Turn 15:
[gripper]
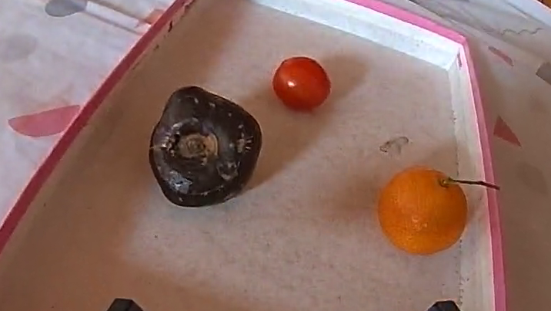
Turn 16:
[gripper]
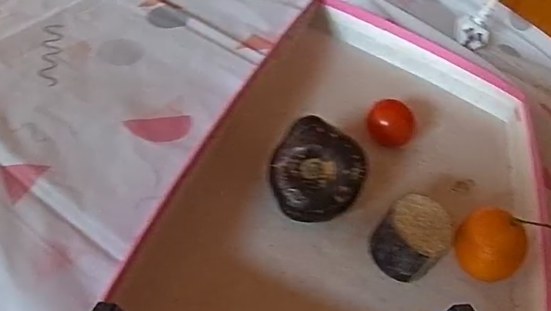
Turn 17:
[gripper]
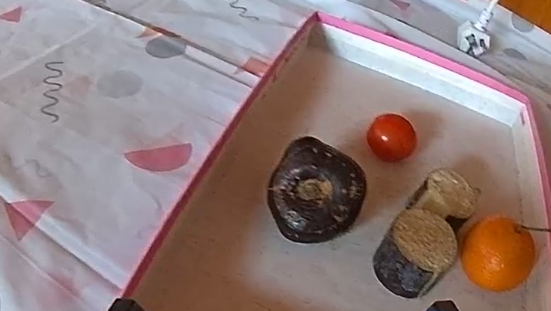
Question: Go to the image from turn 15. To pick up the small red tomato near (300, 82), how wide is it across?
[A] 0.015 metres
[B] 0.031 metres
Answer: B

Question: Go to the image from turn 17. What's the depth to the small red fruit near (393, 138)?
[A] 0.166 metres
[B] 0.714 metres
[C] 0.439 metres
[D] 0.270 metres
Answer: D

